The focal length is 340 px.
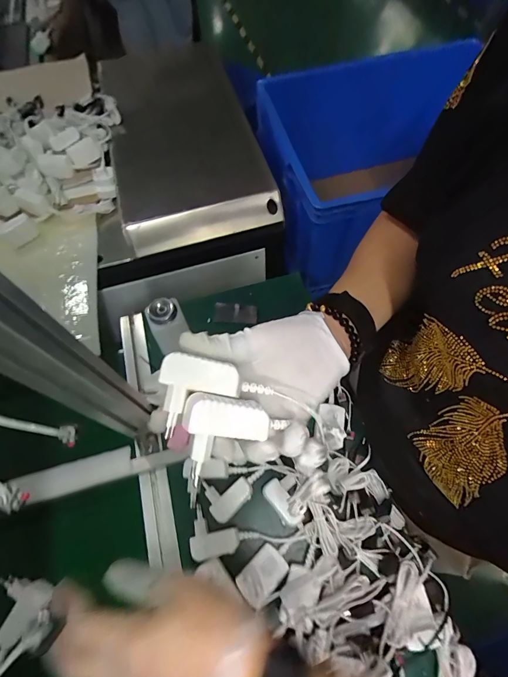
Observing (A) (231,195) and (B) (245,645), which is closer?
(B) (245,645)

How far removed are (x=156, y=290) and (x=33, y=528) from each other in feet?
1.42

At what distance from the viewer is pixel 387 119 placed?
97.4 centimetres

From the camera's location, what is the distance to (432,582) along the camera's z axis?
409 millimetres

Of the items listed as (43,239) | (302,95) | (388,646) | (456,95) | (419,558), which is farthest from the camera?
(302,95)

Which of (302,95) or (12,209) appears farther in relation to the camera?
(302,95)

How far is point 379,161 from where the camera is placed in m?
1.06

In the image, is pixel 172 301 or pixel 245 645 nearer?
pixel 245 645

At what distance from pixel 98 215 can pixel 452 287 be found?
2.013 ft

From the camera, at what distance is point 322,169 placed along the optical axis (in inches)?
38.50

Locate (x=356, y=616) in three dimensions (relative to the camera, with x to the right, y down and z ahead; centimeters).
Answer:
(11.8, 31.9, 38.9)

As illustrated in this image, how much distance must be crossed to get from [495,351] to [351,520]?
0.893ft

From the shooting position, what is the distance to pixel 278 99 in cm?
73.1

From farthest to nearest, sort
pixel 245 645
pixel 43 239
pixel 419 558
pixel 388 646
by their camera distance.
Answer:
pixel 43 239
pixel 419 558
pixel 388 646
pixel 245 645

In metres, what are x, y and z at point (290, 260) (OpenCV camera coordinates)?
(0.083, -0.178, 0.775)

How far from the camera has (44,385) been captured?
0.934 feet

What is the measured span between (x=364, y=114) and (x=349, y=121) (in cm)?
5.1

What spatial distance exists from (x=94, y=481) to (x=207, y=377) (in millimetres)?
335

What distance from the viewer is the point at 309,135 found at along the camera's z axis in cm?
87.5

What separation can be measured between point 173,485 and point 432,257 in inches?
16.00

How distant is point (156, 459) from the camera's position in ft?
1.58

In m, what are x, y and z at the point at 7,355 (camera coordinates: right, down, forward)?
(-0.170, 0.012, 0.234)

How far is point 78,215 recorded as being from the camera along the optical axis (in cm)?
62.9
